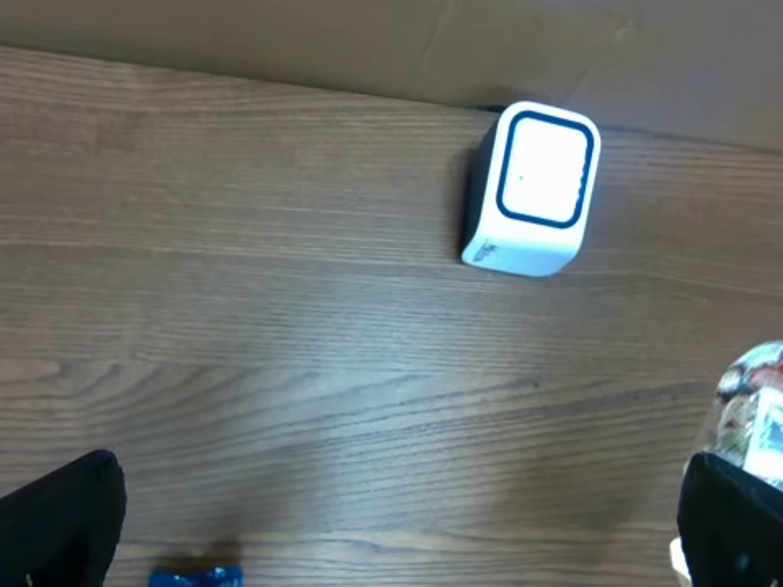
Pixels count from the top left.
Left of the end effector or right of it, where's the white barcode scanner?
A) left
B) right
B) right
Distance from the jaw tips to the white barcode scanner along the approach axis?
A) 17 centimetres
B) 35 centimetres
B) 35 centimetres
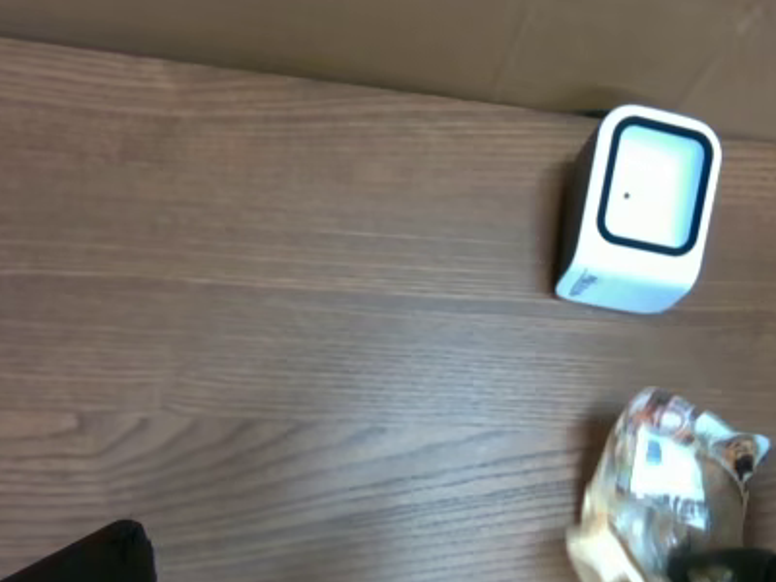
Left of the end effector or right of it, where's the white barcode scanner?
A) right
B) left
A) right
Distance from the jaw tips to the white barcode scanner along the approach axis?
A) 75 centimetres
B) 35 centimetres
B) 35 centimetres
